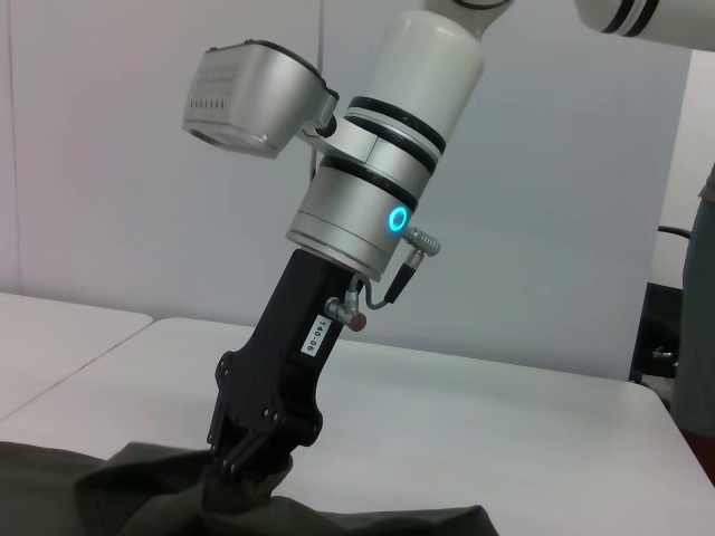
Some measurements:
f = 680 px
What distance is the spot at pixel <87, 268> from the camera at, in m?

0.860 metres

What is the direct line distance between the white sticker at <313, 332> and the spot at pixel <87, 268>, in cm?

57.6 centimetres

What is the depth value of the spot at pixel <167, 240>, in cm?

83.5 centimetres

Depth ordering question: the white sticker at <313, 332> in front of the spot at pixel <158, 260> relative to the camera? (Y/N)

Y

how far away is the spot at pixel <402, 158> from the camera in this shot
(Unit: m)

0.370 metres

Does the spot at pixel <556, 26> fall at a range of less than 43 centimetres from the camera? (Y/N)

N

